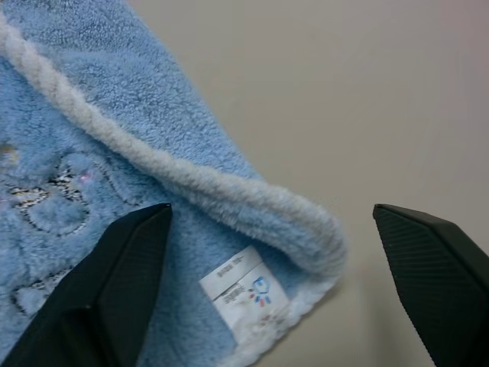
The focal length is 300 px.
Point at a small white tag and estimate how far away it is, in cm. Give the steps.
Location: (248, 297)
Opposite edges: (223, 264), (265, 323)
Size in pixels = √((265 − 223)² + (323 − 264)²) = 72 px
Real size ≈ 2.4 cm
Distance from the camera = focal length × real size ÷ size in pixels = 300 × 2.4 ÷ 72 = 10.0 cm
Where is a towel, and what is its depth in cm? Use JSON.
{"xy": [109, 135], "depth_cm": 9.7}
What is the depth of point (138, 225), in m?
0.074
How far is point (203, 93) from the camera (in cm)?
12.4
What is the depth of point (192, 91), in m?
0.120
